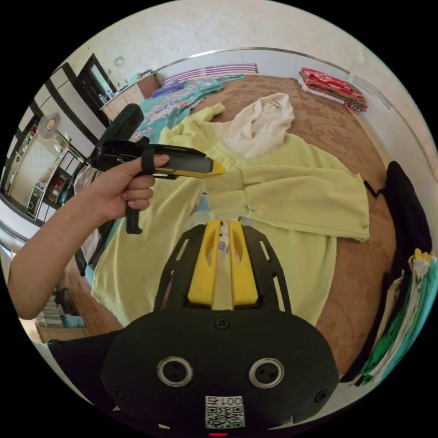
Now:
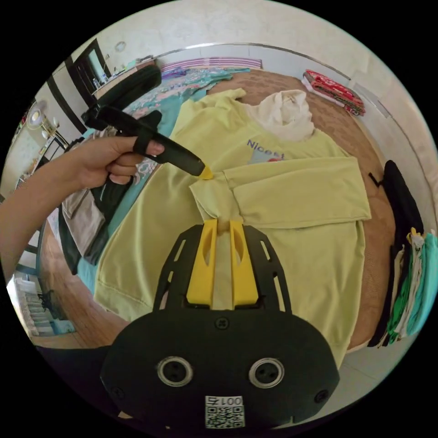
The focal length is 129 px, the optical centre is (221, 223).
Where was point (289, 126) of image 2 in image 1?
[255, 139]
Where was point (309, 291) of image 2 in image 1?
hidden
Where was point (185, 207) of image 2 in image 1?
[145, 235]
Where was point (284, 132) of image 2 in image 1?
[249, 146]
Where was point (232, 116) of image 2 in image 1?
[196, 140]
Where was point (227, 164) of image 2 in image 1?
[181, 194]
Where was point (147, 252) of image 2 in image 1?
[120, 266]
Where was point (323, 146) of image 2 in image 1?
[295, 155]
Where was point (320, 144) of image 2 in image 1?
[291, 155]
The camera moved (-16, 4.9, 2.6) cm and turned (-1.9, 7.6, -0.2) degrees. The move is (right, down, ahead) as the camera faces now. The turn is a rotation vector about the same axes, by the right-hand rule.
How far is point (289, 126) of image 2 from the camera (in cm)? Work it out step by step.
Match in image 1: (255, 139)
Lens distortion: too large to triangulate
Depth by eye ~ 32.0 cm
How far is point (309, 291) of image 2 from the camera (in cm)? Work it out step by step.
Match in image 1: hidden, so can't triangulate
Depth by eye ~ 19.1 cm
